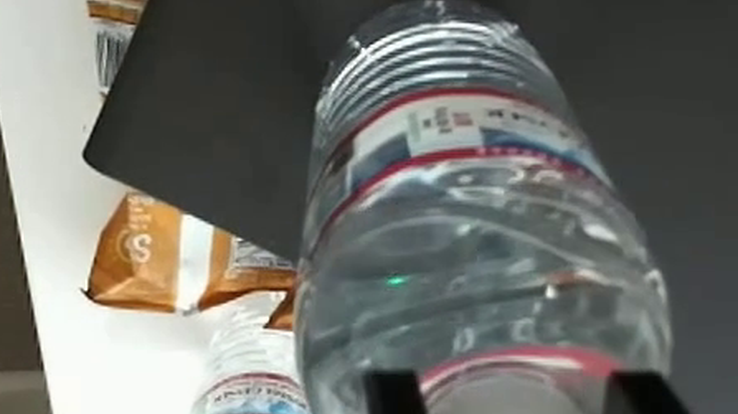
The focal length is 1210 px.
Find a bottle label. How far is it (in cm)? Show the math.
Position in the image: (464, 122)
Endpoints: (322, 167), (576, 128)
Size in pixels = √((576 - 322)² + (167 - 128)²) = 257 px
True size ≈ 4.9 cm
Depth = focal length × true size / size in pixels = 1210 × 4.9 / 257 = 23.1 cm
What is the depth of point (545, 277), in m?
0.19
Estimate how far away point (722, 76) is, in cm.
33.4
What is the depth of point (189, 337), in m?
0.60
